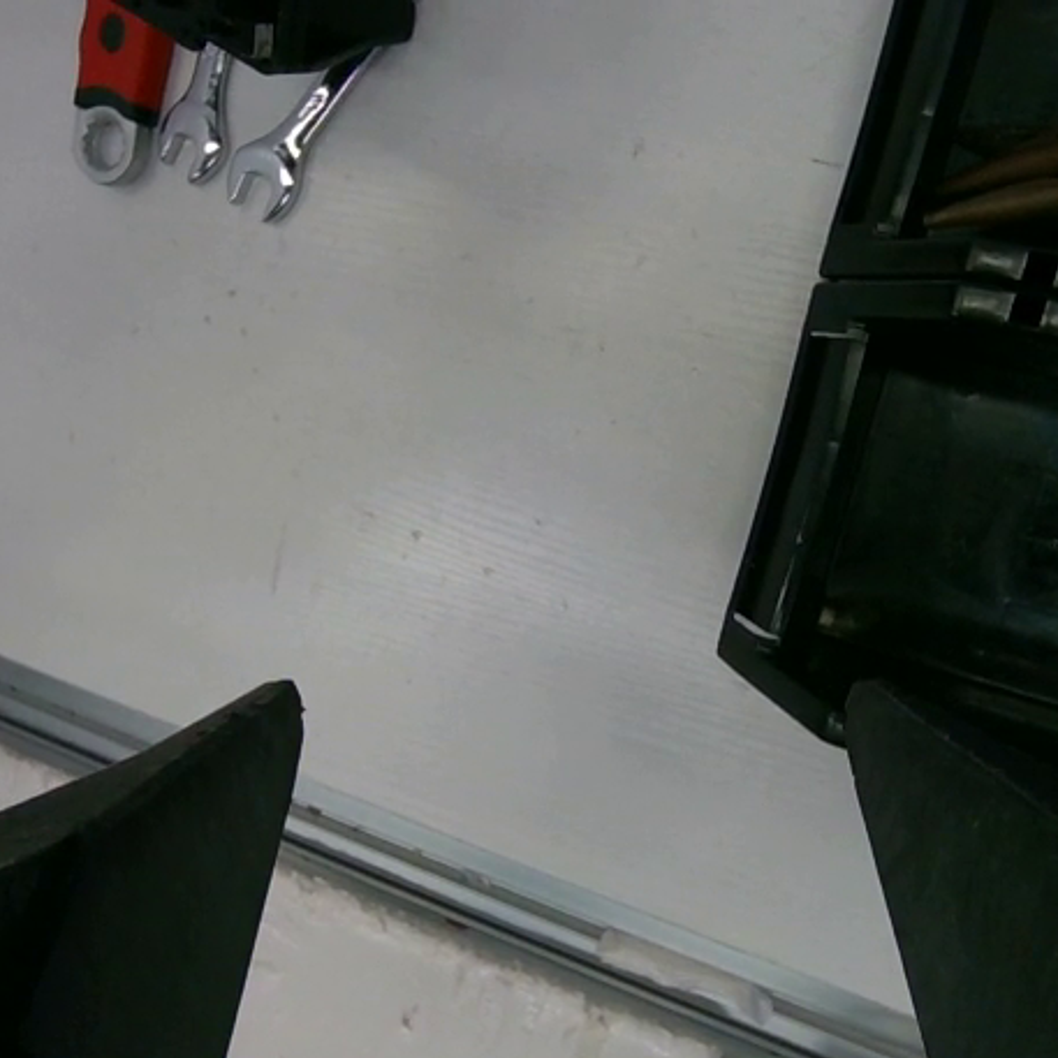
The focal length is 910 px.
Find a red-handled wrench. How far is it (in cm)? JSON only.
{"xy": [123, 52], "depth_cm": 34.4}
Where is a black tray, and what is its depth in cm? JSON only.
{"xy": [1036, 515], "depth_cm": 28.1}
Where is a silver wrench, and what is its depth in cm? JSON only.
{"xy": [195, 121], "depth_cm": 35.2}
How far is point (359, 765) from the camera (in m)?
0.369
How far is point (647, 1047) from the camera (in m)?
0.340
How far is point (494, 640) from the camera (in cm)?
34.5
